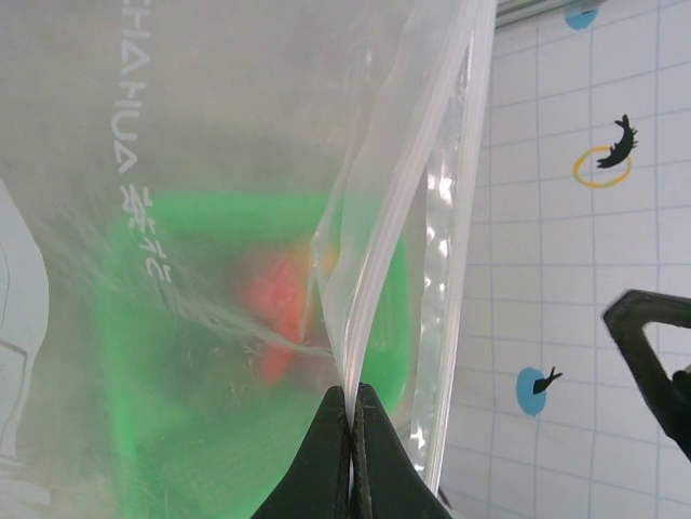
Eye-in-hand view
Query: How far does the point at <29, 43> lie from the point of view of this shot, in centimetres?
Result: 30.6
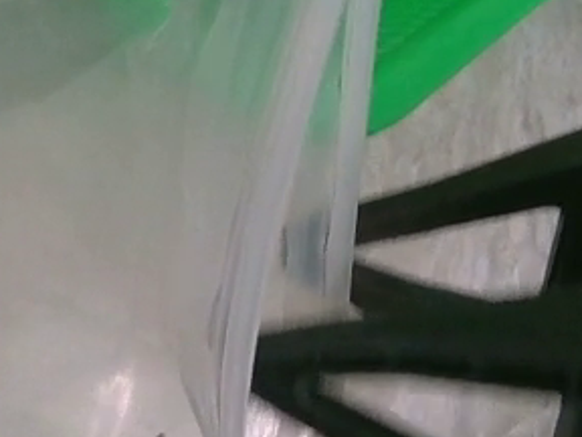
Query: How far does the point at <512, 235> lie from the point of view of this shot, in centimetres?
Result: 43.8
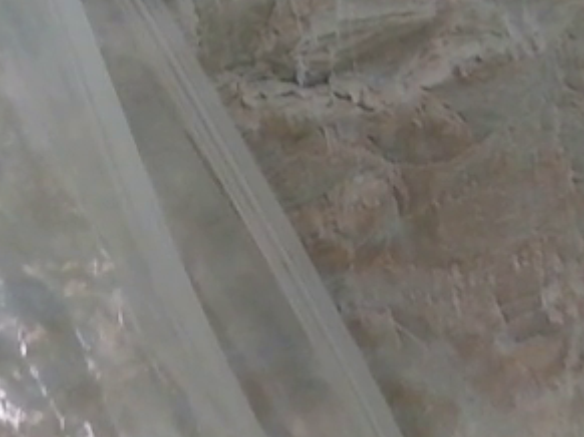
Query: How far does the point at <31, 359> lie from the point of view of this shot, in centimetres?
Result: 10.1
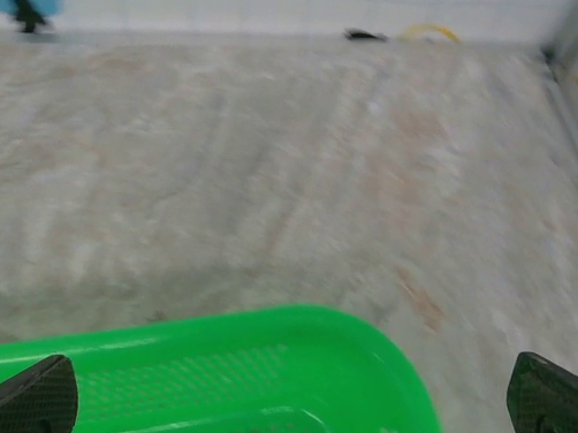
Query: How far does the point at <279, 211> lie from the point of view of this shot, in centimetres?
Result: 38.9
